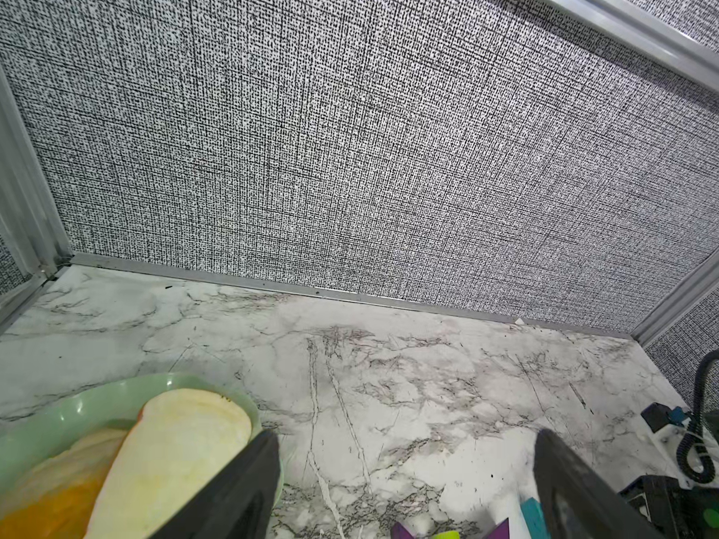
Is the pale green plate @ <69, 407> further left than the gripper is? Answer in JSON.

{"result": true}

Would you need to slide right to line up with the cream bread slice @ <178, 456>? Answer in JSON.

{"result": false}

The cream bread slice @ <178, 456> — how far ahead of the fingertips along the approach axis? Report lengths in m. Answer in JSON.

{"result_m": 0.091}

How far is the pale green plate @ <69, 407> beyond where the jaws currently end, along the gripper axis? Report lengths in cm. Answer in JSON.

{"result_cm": 12.7}

